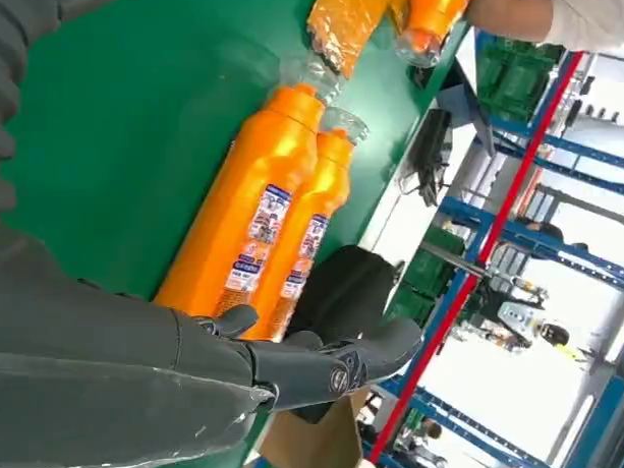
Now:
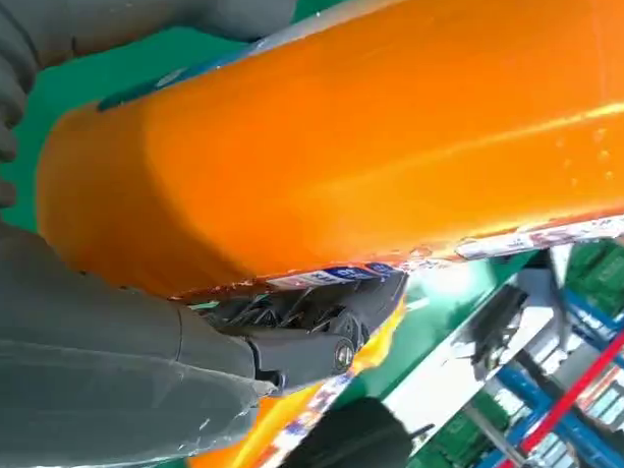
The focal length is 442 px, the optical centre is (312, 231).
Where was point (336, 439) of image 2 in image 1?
[329, 285]
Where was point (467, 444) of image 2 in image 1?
[435, 276]
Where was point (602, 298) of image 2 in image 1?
[512, 111]
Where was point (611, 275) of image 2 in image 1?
[515, 86]
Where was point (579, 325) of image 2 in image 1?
[501, 142]
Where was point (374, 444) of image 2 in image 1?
[361, 278]
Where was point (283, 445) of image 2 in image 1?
[288, 293]
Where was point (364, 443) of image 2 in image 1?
[354, 280]
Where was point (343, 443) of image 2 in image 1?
[336, 286]
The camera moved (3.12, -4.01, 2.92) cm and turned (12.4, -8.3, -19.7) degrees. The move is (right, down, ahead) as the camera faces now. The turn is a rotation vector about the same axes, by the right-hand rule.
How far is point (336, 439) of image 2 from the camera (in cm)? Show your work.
Same point in image 1: (329, 285)
Lens distortion: small
With the camera's turn undone = (329, 285) rotated by (-12.4, 8.3, 19.7) degrees = (358, 400)
Disparity in y = 400 - 439 = -39 px
Pixels from centre = 400 - 231 = 169 px
Depth = (focal length * move down - pixels from centre * move ahead) / disparity = (442 * (-4.01) - 169 * 2.92) / (-39) = (-1772.42 - 493.48) / (-39) = -2265.9 / (-39) = 58.1 cm
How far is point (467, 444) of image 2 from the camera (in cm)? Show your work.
Same point in image 1: (435, 276)
Lens distortion: small
With the camera's turn undone = (435, 276) rotated by (-12.4, 8.3, 19.7) degrees = (473, 436)
Disparity in y = 436 - 444 = -8 px, too small to triangulate
Depth by eye ≈ 230.4 cm
